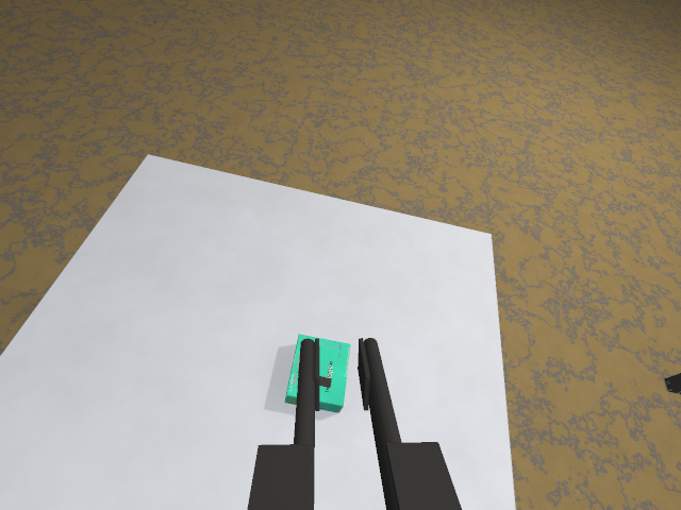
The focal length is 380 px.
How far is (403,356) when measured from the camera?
43.9cm

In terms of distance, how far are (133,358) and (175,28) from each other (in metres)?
2.278

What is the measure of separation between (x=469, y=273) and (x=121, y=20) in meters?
2.423

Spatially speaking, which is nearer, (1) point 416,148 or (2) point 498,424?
(2) point 498,424

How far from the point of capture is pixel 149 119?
1610mm

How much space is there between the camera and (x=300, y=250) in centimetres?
50.1

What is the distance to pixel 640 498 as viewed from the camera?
41.37 inches

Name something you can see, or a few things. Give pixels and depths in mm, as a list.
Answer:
- box (328, 373): 383 mm

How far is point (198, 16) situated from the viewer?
85.91 inches

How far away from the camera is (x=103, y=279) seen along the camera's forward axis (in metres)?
0.432

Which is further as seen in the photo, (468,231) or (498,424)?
(468,231)

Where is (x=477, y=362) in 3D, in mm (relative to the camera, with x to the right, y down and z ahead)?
(159, 126, 449)

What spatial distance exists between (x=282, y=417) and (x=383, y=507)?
0.123 metres

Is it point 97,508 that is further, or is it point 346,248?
point 346,248

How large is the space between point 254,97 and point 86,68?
79.6cm

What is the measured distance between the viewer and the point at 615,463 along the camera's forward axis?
3.588 ft

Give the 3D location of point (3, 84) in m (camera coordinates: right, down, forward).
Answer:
(-1.464, -0.742, 1.595)

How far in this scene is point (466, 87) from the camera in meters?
2.168
